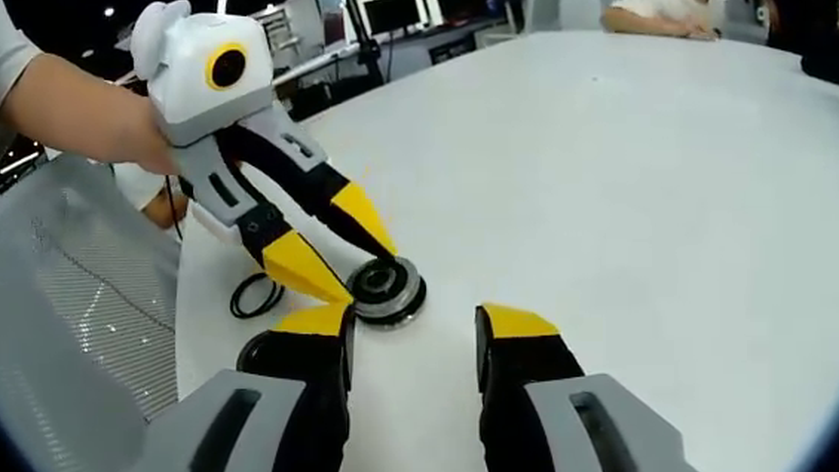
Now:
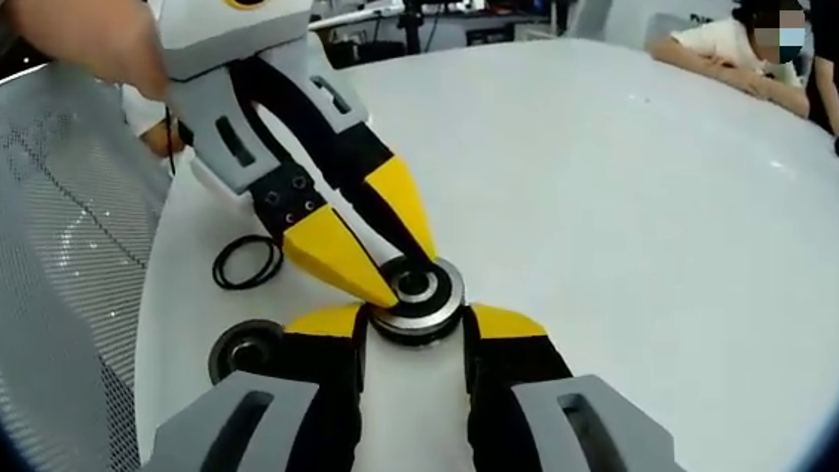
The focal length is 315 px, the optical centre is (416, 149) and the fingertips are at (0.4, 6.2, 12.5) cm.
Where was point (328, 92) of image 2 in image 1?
[296, 144]
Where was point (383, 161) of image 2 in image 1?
[342, 186]
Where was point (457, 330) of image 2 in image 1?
[421, 310]
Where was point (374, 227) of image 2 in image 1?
[347, 239]
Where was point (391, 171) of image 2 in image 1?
[350, 193]
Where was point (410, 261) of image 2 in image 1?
[381, 262]
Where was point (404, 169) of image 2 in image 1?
[361, 191]
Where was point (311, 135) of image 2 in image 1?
[286, 178]
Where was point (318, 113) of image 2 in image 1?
[290, 160]
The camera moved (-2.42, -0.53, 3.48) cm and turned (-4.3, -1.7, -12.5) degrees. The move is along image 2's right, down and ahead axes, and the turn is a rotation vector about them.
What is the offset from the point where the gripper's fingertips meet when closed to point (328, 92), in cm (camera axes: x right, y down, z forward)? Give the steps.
In image 1: (296, 144)
Lens distortion: too large to triangulate
Depth ≈ 14.4 cm
Right of the camera ≈ -4.2 cm
Down from the camera ≈ -2.7 cm
Offset = (right, down, depth) − fingertips = (-4.2, -2.7, 14.4) − (0.4, 6.2, 12.5) = (-4.6, -8.9, 1.9) cm
Between the fingers? no
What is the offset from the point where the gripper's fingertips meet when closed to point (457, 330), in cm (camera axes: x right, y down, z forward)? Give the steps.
In image 1: (421, 310)
Lens distortion: too large to triangulate
Depth ≈ 11.9 cm
Right of the camera ≈ 1.8 cm
Down from the camera ≈ 7.8 cm
Offset = (right, down, depth) − fingertips = (1.8, 7.8, 11.9) − (0.4, 6.2, 12.5) = (1.4, 1.6, -0.6) cm
Between the fingers? maybe
